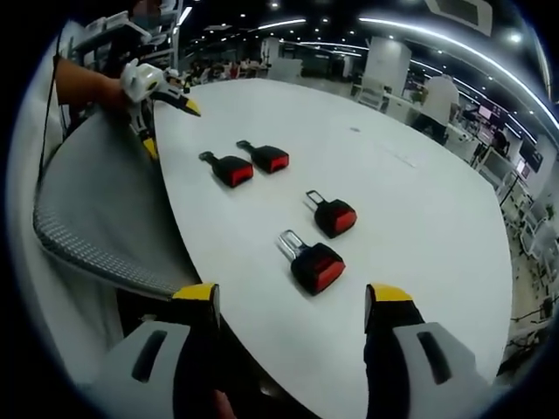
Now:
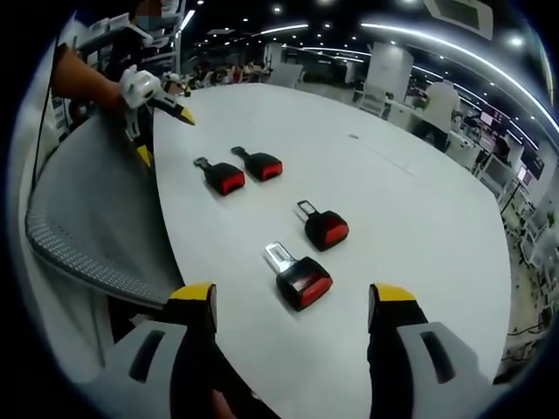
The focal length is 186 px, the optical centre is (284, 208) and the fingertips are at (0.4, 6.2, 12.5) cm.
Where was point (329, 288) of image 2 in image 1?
[342, 272]
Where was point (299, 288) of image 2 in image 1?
[314, 273]
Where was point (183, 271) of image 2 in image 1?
[196, 261]
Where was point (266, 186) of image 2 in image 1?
[274, 177]
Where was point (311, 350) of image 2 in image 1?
[327, 333]
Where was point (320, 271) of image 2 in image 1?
[333, 255]
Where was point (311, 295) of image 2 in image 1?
[325, 279]
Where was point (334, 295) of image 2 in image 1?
[348, 278]
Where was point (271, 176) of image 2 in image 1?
[278, 168]
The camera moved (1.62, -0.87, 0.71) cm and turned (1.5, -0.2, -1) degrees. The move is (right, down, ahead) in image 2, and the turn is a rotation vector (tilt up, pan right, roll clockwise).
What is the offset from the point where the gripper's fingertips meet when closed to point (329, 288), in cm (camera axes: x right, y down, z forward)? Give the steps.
Same point in image 1: (342, 272)
Lens distortion: small
With the camera's turn undone = (342, 272) rotated by (-1.5, 0.2, 1) degrees = (342, 279)
Shift in x = 342 - 329 = 13 px
Pixels from centre = 342 - 284 = 58 px
Depth = (focal length * move right - pixels from centre * move ahead) / shift = (186 * 1.62 - 58 * 0.71) / 13 = (301.32 - 41.18) / 13 = 260.14 / 13 = 20.0 cm
Right of the camera ≈ 5.3 cm
Down from the camera ≈ 9.4 cm
Offset = (right, down, depth) - fingertips = (5.3, 9.4, 20.0) - (0.4, 6.2, 12.5) = (4.9, 3.2, 7.5) cm
Is that point where the fingertips would close? no
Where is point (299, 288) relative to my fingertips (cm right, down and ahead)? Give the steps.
Same point in image 1: (314, 273)
Lens distortion: small
With the camera's turn undone = (314, 273) rotated by (-1.5, 0.2, 1) degrees = (314, 279)
Shift in x = 314 - 299 = 15 px
Pixels from centre = 314 - 284 = 30 px
Depth = (focal length * move right - pixels from centre * move ahead) / shift = (186 * 1.62 - 30 * 0.71) / 15 = (301.32 - 21.3) / 15 = 280.02 / 15 = 18.7 cm
Right of the camera ≈ 1.6 cm
Down from the camera ≈ 8.6 cm
Offset = (right, down, depth) - fingertips = (1.6, 8.6, 18.7) - (0.4, 6.2, 12.5) = (1.2, 2.4, 6.2) cm
Is that point where the fingertips would close? no
